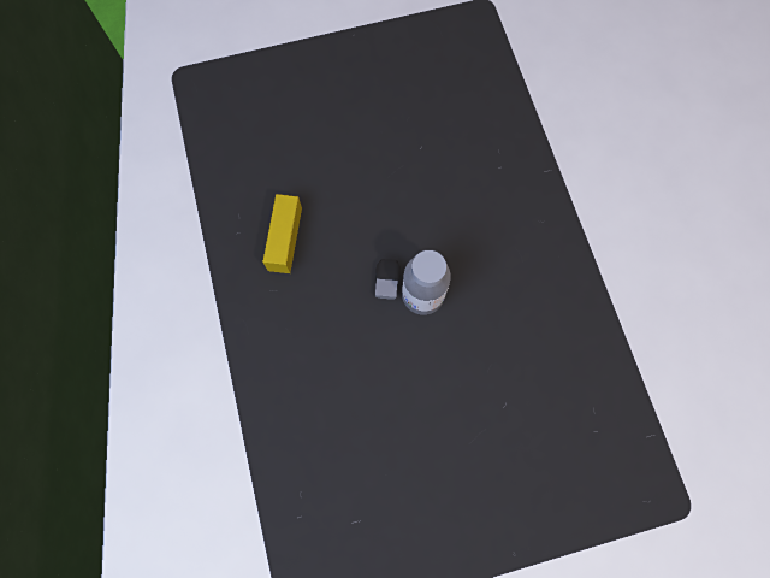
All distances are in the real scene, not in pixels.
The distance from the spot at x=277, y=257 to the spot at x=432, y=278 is 16.3 centimetres.
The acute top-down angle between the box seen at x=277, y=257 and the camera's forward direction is 7°.
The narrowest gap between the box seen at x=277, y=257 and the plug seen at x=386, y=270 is 8.7 centimetres.
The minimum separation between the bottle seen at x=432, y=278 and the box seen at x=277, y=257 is 11.6 centimetres.
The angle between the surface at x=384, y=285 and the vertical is 88°.
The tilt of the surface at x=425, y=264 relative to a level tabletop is 0°.
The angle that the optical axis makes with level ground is 73°.
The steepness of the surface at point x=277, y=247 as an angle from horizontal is 0°.
